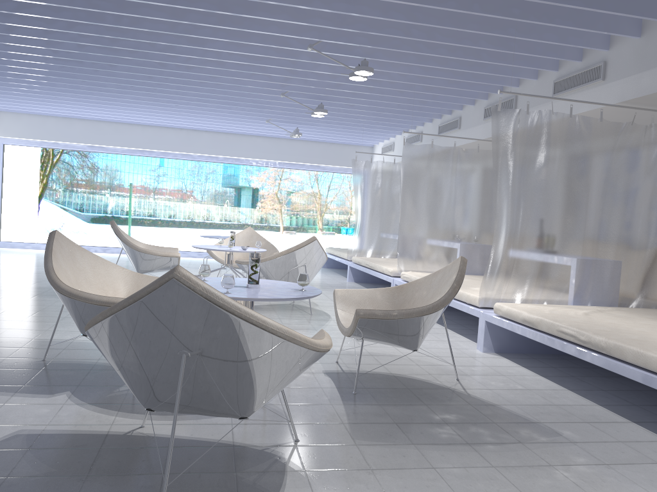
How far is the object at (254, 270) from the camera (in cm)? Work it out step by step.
Edge pixels: (254, 251), (253, 285)
True size ≈ 17.9 cm
Size in pixels = √((254 − 253)² + (285 − 251)²) = 34 px
Focal length ≈ 570 px
Distance from the camera = focal length × true size ÷ size in pixels = 570 × 17.9 ÷ 34 = 300.1 cm
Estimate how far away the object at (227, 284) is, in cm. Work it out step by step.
Edge pixels: (227, 273), (227, 293)
True size ≈ 9.7 cm
Size in pixels = 293 − 273 = 20 px
Distance from the camera = focal length × true size ÷ size in pixels = 570 × 9.7 ÷ 20 = 276.4 cm
